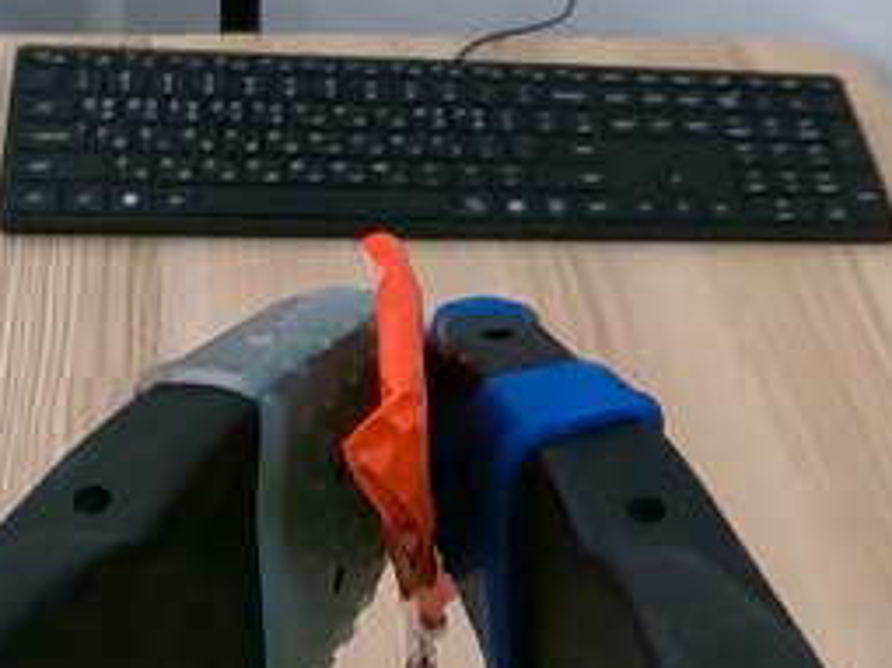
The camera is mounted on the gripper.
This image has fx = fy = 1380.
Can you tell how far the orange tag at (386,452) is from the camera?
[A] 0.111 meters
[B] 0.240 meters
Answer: [A]
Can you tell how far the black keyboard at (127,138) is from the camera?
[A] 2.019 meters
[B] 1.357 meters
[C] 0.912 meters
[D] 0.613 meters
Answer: [D]
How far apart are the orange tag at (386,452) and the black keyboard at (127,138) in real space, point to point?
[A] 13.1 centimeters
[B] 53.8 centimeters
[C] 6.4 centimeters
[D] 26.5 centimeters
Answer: [B]
